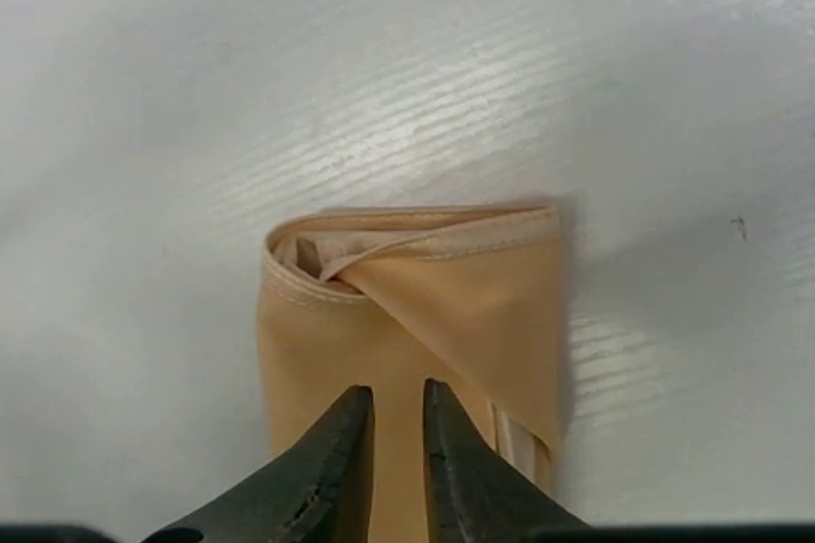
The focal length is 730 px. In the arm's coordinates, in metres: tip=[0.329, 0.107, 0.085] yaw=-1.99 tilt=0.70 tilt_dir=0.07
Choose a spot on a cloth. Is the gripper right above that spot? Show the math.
Cloth: pixel (379, 300)
Spot straight below the gripper: (454, 348)
Error right in the image ~ -0.019 m
Error up in the image ~ 0.011 m
Image right, in the arm's axes = (cos(yaw), sin(yaw)) = (cos(-1.99), sin(-1.99)) = (-0.407, -0.913)
Image up, in the arm's axes = (-sin(yaw), cos(yaw)) = (0.913, -0.407)
Move = error right * image right + error up * image up = -0.019 * (-0.407, -0.913) + 0.011 * (0.913, -0.407) = (0.018, 0.013) m
Goal = tip + move = (0.329, 0.107) + (0.018, 0.013) = (0.347, 0.120) m
Distance to move = sqrt(0.018**2 + 0.013**2) = 0.022 m
Lined up (within 0.02 m)? 0.022 >= 0.02, so no
